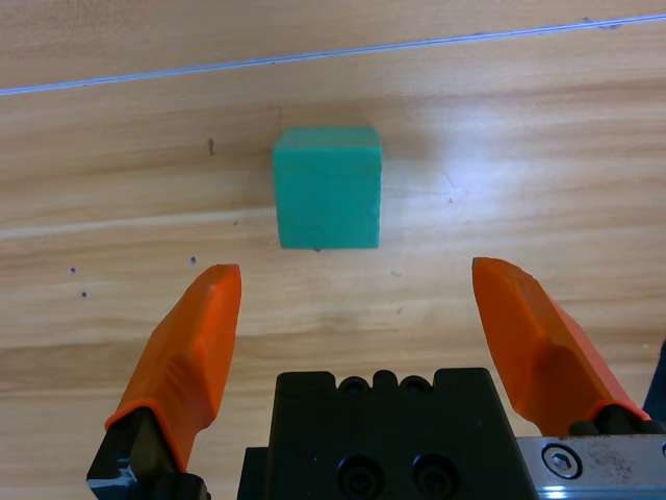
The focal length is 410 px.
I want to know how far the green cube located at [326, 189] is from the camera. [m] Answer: Approximately 0.153 meters.
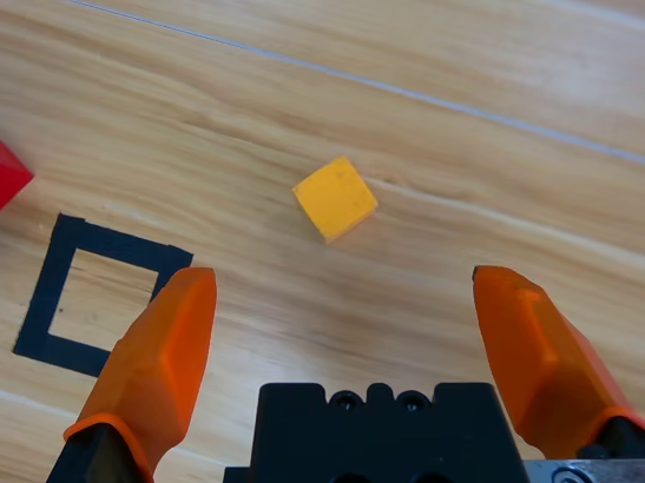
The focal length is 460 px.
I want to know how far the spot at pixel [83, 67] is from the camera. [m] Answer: Approximately 0.341 meters.
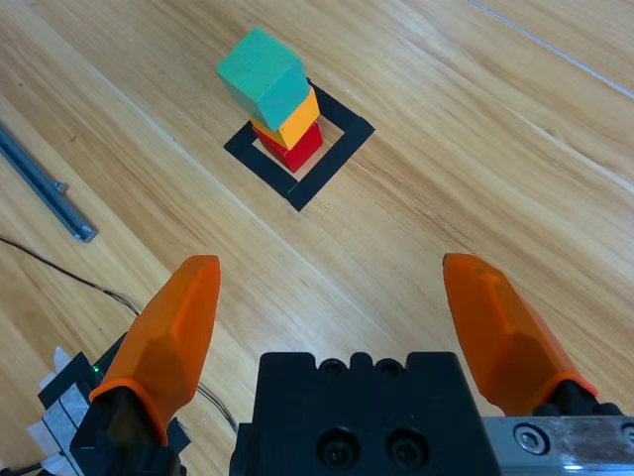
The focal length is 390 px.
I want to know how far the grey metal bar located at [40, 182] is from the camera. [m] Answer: Approximately 0.378 meters.
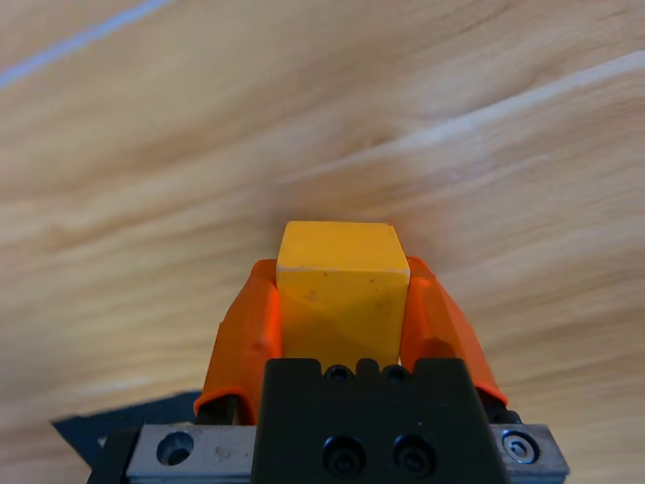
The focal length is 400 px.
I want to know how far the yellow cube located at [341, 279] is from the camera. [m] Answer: Approximately 0.118 meters.
